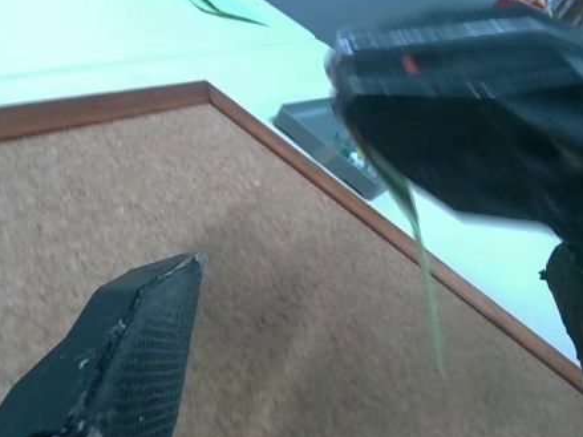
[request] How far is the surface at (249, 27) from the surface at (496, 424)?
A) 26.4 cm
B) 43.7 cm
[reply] B) 43.7 cm
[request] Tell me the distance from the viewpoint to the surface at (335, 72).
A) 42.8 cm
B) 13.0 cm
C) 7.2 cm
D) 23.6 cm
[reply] C) 7.2 cm
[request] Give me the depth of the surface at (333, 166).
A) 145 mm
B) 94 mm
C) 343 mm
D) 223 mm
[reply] C) 343 mm
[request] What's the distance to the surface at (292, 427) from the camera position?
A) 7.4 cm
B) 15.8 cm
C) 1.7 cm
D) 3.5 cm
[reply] B) 15.8 cm
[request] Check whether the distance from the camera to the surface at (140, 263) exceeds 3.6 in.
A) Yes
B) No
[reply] A) Yes
